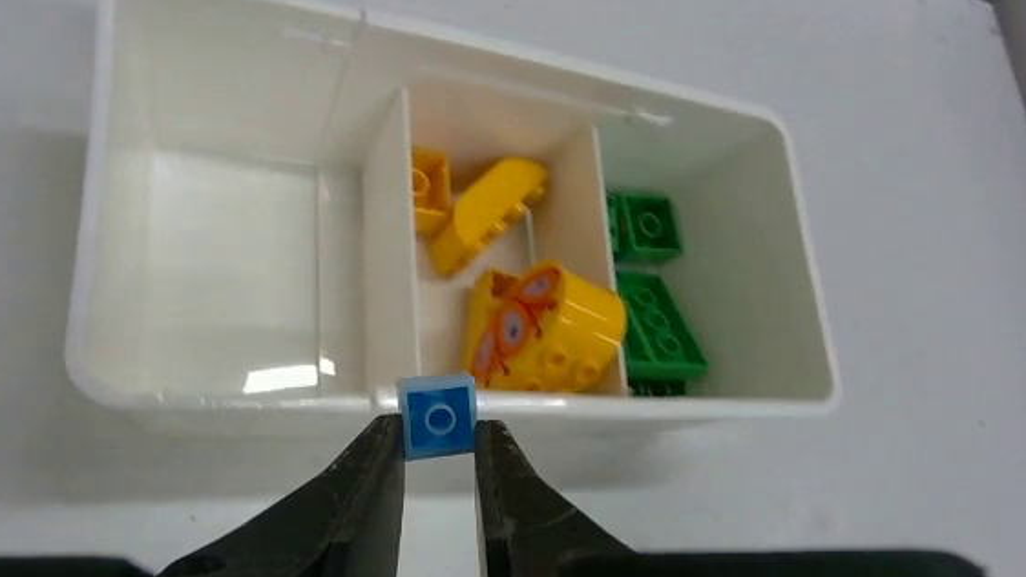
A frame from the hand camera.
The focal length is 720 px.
Query: Set the gripper width for the yellow-orange lego located at column 501, row 196: how wide is it (centimetres)?
Result: Approximately 2.4 cm
Query: Compare the depth of the yellow-orange lego located at column 501, row 196 and the small light blue lego located at column 435, row 406; which is closer to the camera?
Result: The small light blue lego
Query: What is the true length of the yellow-orange lego located at column 501, row 196, not its size in pixels (centimetres)?
Result: Approximately 6.6 cm
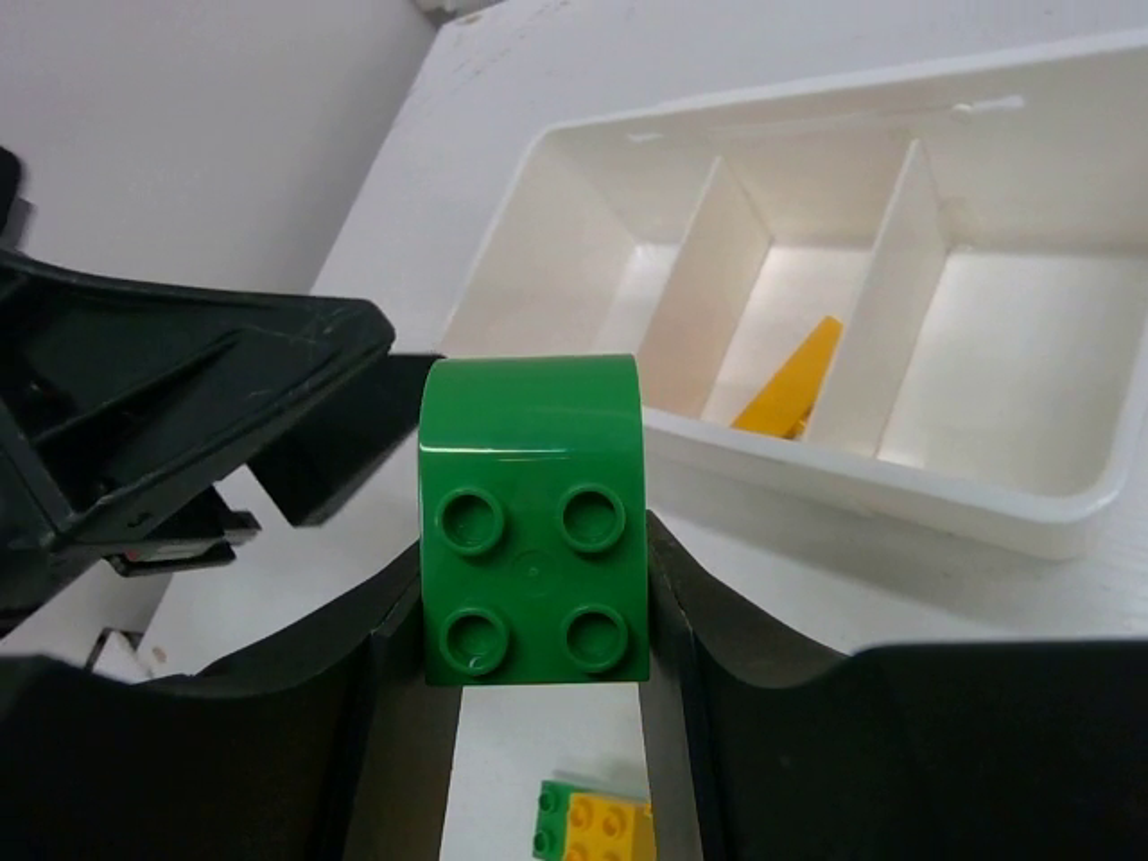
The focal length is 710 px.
Query: Set the gripper width for the small green square plastic brick located at column 531, row 476: how wide is it (centimetres)?
Result: Approximately 3.1 cm
Query: Compare the depth of the yellow lego located at column 775, row 413 and the small green square plastic brick located at column 531, row 476; which is closer to the camera?
Result: The small green square plastic brick
Query: What is the true length of the small green square plastic brick located at column 531, row 476, not its size in pixels (centimetres)?
Result: Approximately 4.6 cm
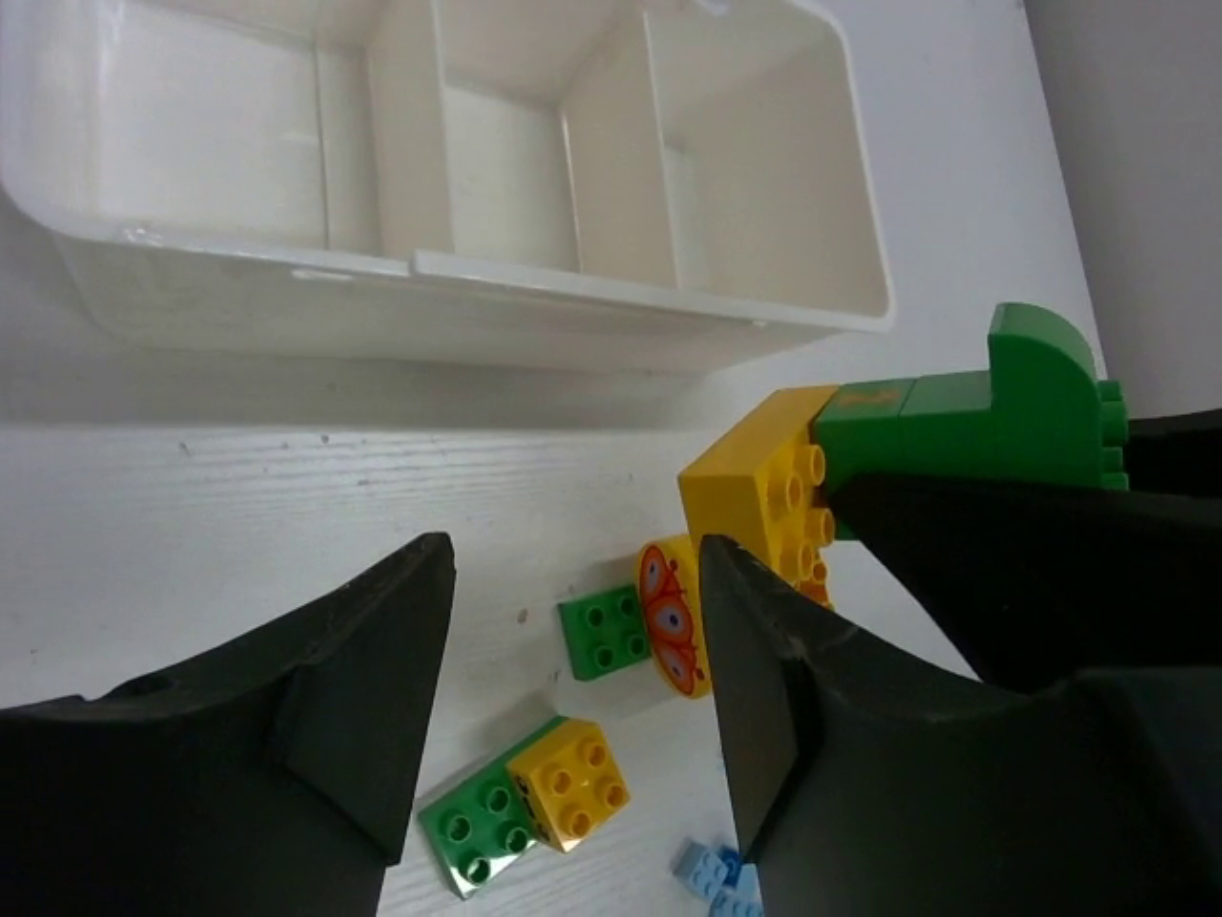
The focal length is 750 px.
Query: Set the gripper width for the yellow lego located at column 566, row 778: how wide is it (centimetres)?
Result: Approximately 3.4 cm
Query: Compare the depth of the yellow lego located at column 566, row 778 and the yellow-orange lego located at column 753, row 491; which is closer to the camera?
Result: The yellow-orange lego
